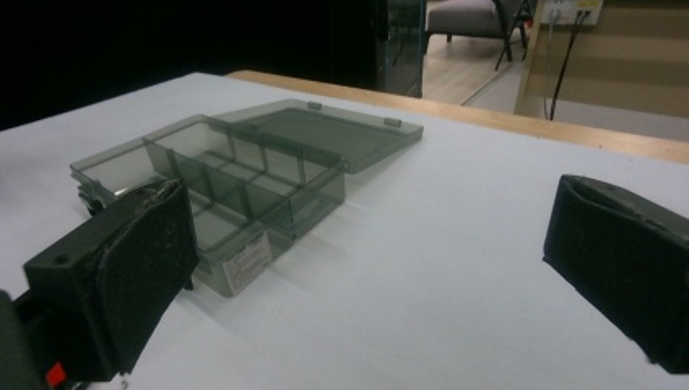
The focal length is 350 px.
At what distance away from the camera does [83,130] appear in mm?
477

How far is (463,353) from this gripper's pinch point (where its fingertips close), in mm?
111

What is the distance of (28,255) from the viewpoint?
0.266 m

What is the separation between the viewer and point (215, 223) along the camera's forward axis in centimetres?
28.2

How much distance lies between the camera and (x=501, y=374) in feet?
0.548

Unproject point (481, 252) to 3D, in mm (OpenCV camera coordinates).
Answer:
(92, 39, 236)

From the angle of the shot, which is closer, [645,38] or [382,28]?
[645,38]

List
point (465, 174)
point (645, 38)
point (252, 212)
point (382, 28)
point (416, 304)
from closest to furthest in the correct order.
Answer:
1. point (416, 304)
2. point (252, 212)
3. point (465, 174)
4. point (645, 38)
5. point (382, 28)

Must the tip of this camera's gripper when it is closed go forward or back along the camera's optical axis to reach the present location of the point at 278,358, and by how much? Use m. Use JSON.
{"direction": "forward", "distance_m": 0.074}

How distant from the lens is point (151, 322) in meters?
0.067

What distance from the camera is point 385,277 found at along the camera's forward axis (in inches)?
8.95

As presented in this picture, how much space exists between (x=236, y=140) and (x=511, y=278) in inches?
10.99

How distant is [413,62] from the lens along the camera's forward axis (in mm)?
1904

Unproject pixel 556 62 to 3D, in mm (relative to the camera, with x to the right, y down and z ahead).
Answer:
(783, -487, 1291)

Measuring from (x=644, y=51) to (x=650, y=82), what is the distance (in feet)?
0.335

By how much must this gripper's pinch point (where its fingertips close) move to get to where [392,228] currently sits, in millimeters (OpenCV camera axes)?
(28, 19, 154)

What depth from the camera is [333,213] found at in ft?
0.939

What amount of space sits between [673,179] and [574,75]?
1.213 metres

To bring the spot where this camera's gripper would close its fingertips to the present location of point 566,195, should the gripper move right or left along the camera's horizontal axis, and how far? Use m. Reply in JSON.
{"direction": "right", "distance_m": 0.038}

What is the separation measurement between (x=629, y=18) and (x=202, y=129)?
1.365 m

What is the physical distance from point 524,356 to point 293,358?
0.116m

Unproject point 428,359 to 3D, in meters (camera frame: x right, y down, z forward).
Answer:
(0.042, 0.083, 0.177)

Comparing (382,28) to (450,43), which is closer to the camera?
(382,28)

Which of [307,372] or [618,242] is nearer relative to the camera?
[618,242]

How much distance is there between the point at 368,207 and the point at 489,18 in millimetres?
2641

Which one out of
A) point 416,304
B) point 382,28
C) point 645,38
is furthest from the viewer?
point 382,28

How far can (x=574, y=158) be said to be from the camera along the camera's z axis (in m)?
0.326
